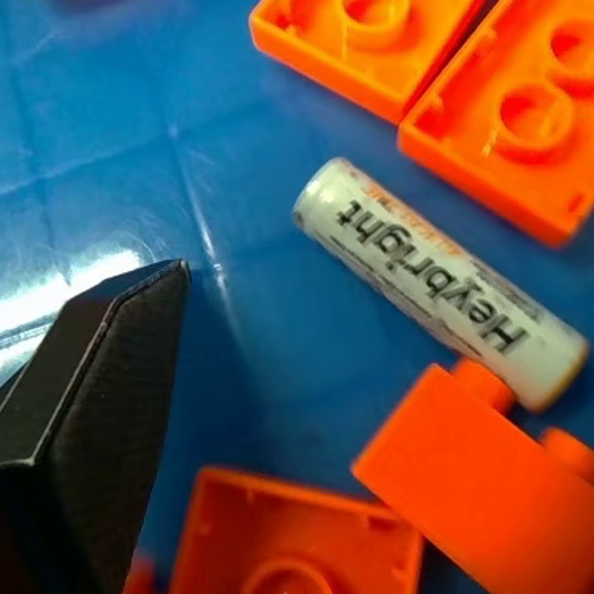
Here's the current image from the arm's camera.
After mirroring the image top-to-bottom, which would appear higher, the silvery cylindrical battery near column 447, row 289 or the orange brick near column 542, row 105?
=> The silvery cylindrical battery
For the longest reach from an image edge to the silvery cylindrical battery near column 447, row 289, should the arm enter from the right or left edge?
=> Left
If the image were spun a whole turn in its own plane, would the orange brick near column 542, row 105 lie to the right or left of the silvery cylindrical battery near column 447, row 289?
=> Right
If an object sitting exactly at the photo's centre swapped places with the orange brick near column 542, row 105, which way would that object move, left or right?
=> Right
